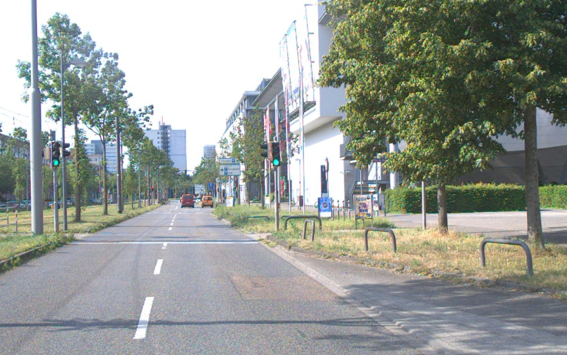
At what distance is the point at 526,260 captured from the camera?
13826mm

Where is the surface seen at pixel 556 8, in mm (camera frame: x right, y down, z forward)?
(5214, -3079, 14420)

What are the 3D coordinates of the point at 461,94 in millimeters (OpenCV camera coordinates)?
(3328, -1476, 14011)

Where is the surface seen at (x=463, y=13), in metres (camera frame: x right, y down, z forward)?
(3.17, -2.76, 13.18)

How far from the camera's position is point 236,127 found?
60989 mm

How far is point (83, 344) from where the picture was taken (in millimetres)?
7288

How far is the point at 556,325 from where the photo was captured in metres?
8.23

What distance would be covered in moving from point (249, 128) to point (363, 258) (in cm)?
4549

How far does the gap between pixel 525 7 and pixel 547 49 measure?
0.80m

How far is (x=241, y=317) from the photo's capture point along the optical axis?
29.8ft

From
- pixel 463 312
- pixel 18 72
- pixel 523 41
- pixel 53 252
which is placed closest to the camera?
pixel 463 312

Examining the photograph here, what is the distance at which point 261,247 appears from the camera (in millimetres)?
20282

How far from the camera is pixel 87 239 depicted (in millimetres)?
23448

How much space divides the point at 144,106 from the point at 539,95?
37.9 m

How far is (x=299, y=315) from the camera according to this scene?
363 inches

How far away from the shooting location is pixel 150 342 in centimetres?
750

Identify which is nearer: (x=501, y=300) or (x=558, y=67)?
(x=501, y=300)

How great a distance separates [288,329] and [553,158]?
230 feet

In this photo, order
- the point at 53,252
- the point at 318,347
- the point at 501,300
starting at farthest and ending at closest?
1. the point at 53,252
2. the point at 501,300
3. the point at 318,347

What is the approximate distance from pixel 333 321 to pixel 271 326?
784mm

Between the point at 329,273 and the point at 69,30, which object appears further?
the point at 69,30

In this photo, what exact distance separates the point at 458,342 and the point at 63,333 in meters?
4.22
